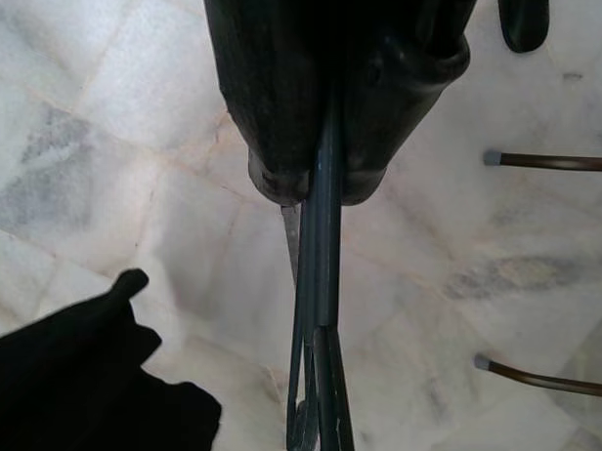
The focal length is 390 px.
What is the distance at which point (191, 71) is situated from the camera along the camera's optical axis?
0.608 meters

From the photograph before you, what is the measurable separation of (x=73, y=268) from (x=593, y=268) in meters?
0.937

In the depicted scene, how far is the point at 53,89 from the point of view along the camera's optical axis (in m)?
0.614

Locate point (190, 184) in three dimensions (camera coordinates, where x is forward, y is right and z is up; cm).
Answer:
(65.0, -18.4, 6.8)

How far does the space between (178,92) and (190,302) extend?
0.360m

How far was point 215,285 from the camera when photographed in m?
0.696

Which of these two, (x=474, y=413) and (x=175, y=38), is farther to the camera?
(x=474, y=413)

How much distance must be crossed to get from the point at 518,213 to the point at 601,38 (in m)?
0.294

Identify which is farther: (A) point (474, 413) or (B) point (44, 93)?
(A) point (474, 413)

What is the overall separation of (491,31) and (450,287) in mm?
428

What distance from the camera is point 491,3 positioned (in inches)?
23.05

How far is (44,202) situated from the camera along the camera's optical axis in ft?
2.153

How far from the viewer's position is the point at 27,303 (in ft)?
2.297

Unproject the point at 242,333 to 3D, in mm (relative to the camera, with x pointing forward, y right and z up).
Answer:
(721, -107, -200)

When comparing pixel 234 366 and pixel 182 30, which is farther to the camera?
pixel 234 366

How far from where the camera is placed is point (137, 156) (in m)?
0.638

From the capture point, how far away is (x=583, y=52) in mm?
603
